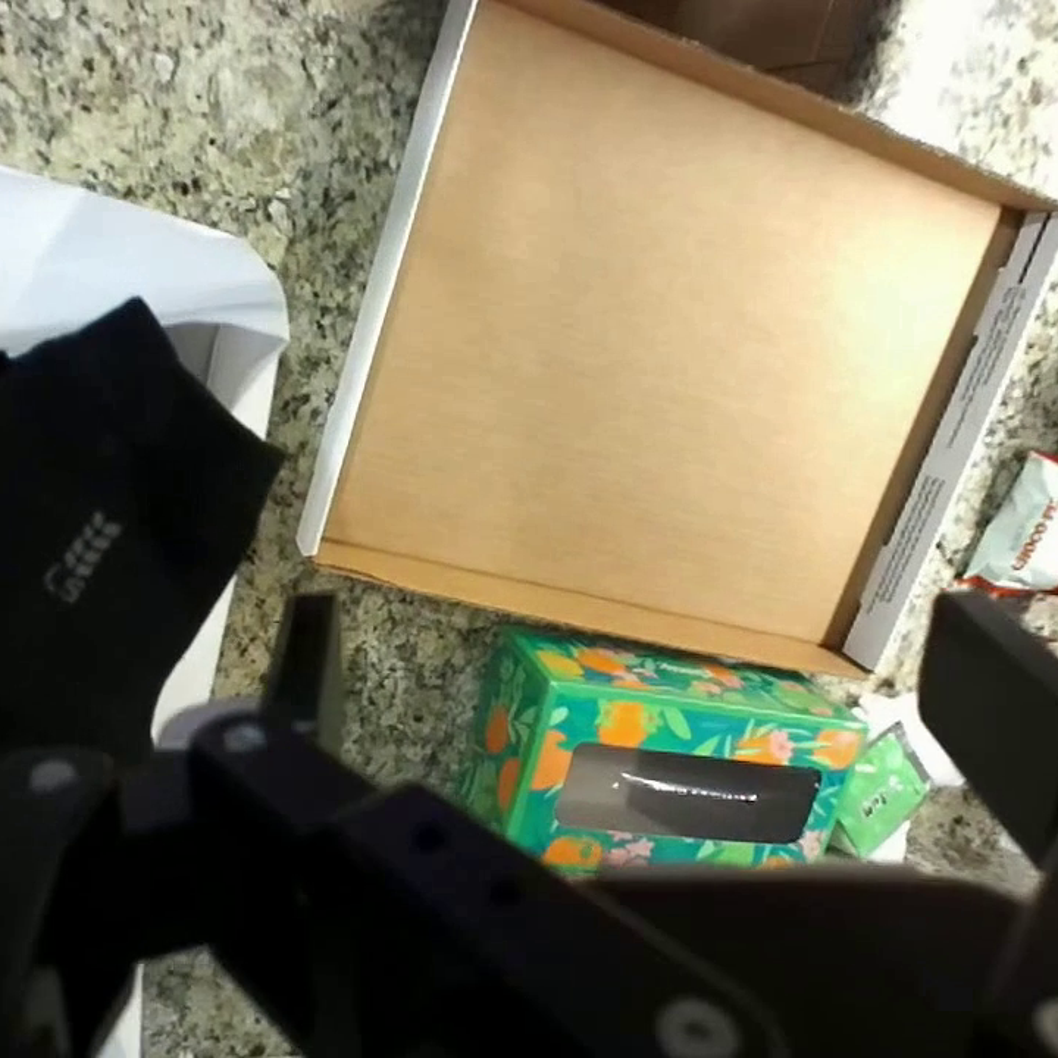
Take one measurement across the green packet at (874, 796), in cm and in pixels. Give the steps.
Real size ≈ 8.8 cm
Edges: (833, 847), (913, 751)
Apparent size = √((913 − 833)² + (847 − 751)²) = 125 px
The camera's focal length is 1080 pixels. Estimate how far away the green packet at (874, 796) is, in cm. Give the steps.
Distance = focal length × real size ÷ apparent size = 1080 × 8.8 ÷ 125 = 76.0 cm
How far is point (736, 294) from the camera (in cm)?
66.3
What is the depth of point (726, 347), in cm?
67.1
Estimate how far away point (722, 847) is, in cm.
66.9
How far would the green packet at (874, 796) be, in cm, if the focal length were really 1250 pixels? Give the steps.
Distance = focal length × real size ÷ apparent size = 1250 × 8.8 ÷ 125 = 88.0 cm
